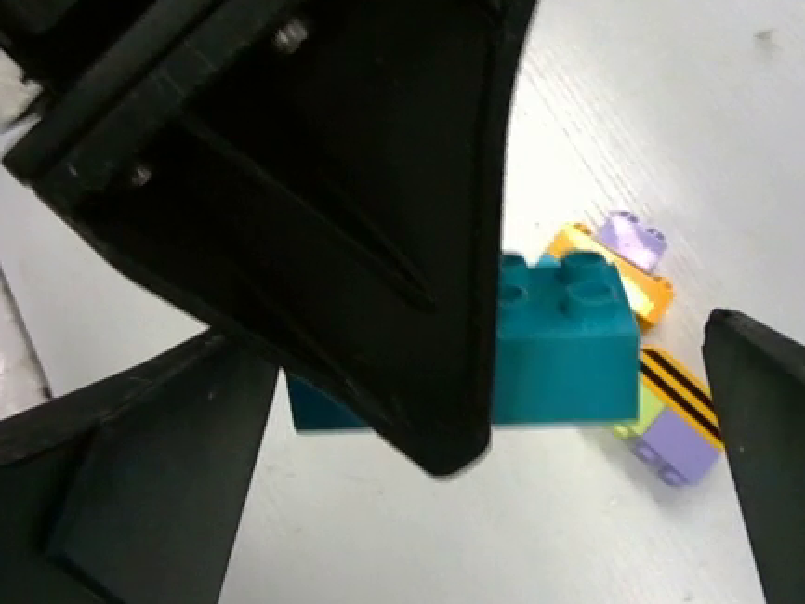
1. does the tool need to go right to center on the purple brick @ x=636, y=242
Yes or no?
Yes.
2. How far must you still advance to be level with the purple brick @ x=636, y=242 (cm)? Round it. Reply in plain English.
Looking down the gripper's axis, the fingertips are behind the purple brick @ x=636, y=242 by 15 cm.
